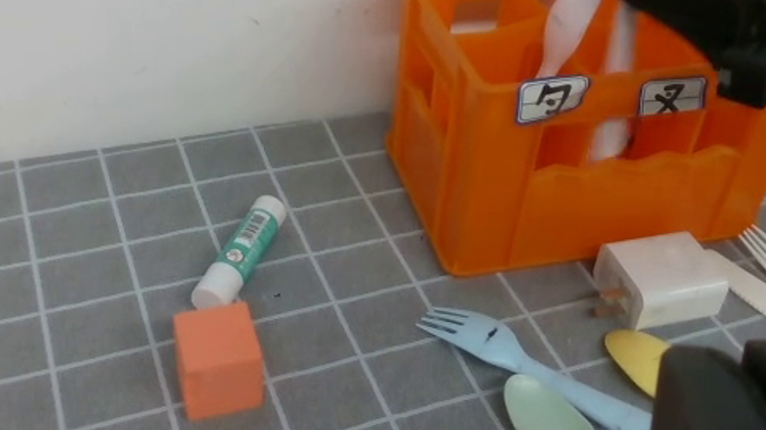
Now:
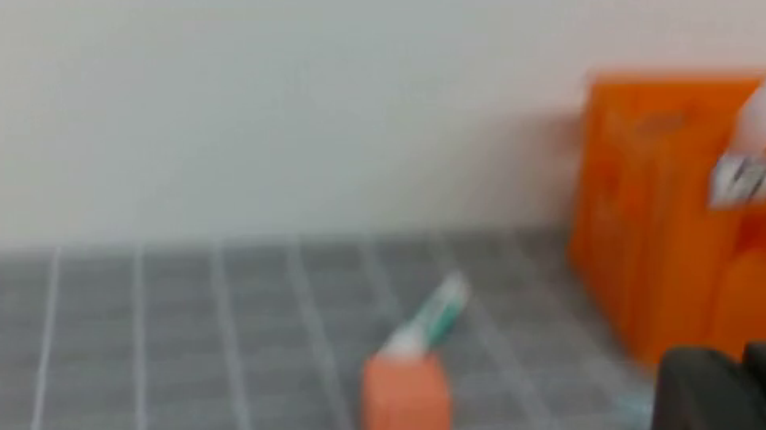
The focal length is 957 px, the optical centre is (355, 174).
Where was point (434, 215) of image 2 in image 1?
[254, 107]
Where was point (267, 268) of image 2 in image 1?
[77, 187]
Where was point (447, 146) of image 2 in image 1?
[260, 39]
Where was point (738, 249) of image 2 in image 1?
[544, 161]
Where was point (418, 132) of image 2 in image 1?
[227, 28]
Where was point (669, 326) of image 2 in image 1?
[480, 235]
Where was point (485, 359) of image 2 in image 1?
[305, 278]
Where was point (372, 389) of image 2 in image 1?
[182, 352]
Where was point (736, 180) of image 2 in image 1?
[539, 105]
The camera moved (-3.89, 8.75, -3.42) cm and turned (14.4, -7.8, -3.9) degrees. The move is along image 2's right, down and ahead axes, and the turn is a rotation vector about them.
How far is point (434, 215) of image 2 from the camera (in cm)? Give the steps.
Match in image 1: (254, 107)
Lens distortion: small
Corrected for the turn = (254, 107) rotated by (-14.4, 7.8, 3.9) degrees = (381, 347)
Parallax in y = 347 - 215 = 132 px
Pixels from centre = 347 - 174 = 173 px
Depth = (focal length × move down - pixels from centre × move ahead) / parallax = (957 × 8.75 - 173 × (-3.42)) / 132 = (8373.75 - (-591.66)) / 132 = 8965.41 / 132 = 67.9 cm
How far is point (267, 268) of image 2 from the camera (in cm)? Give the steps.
Match in image 1: (77, 187)
Lens distortion: small
Corrected for the turn = (77, 187) rotated by (-14.4, 7.8, 3.9) degrees = (199, 415)
Parallax in y = 415 - 268 = 147 px
Pixels from centre = 415 - 174 = 241 px
Depth = (focal length × move down - pixels from centre × move ahead) / parallax = (957 × 8.75 - 241 × (-3.42)) / 147 = (8373.75 - (-824.22)) / 147 = 9197.97 / 147 = 62.6 cm
